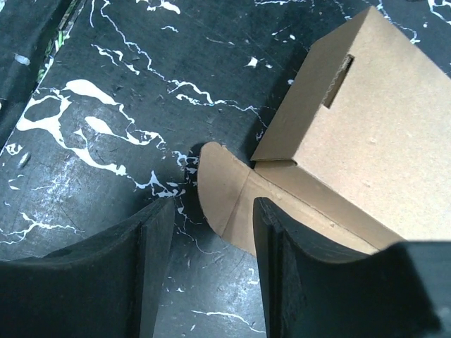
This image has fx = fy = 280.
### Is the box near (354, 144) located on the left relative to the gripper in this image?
No

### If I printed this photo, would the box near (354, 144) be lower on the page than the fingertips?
No

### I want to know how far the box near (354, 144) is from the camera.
13.5 centimeters

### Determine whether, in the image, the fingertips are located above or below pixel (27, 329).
Above

